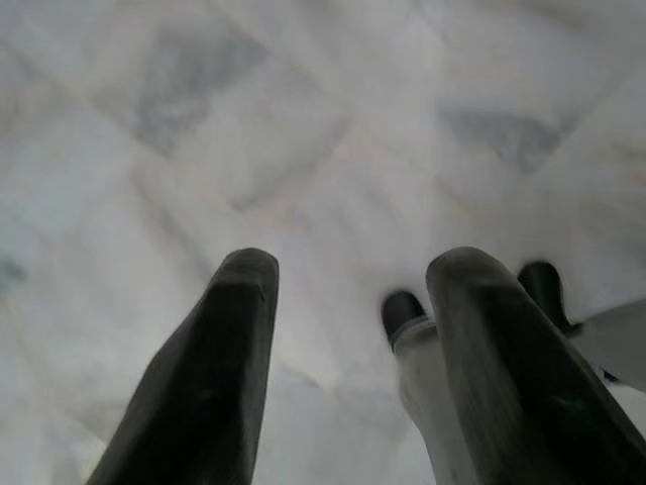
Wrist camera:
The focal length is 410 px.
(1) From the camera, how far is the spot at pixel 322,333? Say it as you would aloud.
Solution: six hundred fifty-six millimetres
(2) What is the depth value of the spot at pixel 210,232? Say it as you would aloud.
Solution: six hundred sixty-one millimetres
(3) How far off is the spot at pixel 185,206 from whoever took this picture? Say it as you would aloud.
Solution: six hundred sixty-three millimetres
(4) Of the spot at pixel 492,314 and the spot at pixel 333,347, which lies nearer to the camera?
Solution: the spot at pixel 492,314
